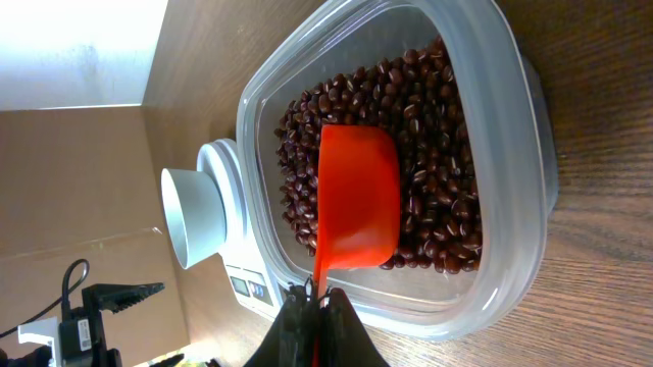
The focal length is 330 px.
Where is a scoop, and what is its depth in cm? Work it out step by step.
Position in the image: (359, 164)
Edge pixels: (355, 267), (362, 126)
Apparent size = sqrt((362 - 355)^2 + (267 - 126)^2) = 141 px
True size: about 5.8 cm
Distance = focal length * true size / apparent size = 330 * 5.8 / 141 = 13.6 cm
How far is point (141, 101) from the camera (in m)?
1.079
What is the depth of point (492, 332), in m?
0.166
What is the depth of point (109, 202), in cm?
103.4
